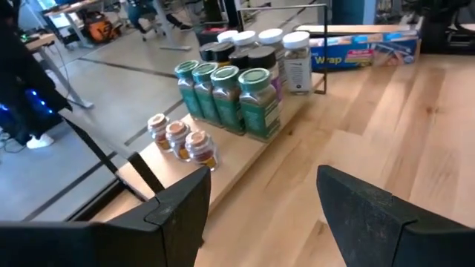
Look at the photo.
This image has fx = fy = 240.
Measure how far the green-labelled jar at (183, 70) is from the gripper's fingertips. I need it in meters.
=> 0.342 m.
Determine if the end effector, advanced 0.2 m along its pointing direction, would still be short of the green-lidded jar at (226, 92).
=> Yes.
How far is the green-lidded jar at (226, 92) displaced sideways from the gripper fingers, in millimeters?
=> Left: 30 mm.
